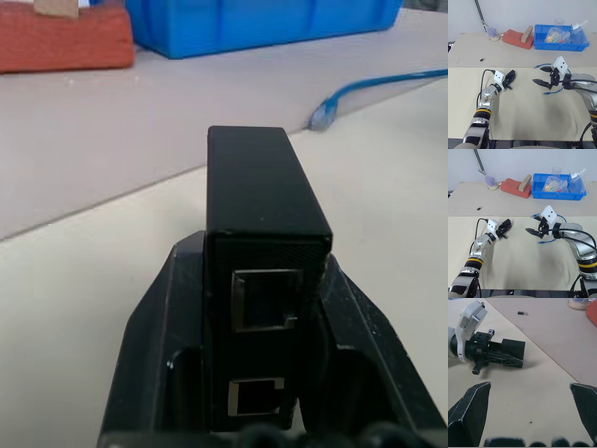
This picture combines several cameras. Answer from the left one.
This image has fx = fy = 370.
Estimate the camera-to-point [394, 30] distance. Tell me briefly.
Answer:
Its depth is about 49.8 cm.
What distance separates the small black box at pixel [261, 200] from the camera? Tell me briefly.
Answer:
I'd estimate 6.7 cm.
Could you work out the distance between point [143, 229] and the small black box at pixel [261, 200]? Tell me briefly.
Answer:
Around 8.3 cm, point to point.
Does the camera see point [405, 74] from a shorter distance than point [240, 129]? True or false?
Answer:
false
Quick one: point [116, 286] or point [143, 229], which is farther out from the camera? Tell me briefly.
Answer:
Point [143, 229] is further away.
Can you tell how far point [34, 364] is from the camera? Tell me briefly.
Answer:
I'd say 9.3 cm.
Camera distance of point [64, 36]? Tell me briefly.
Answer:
Estimated at 27.3 cm.
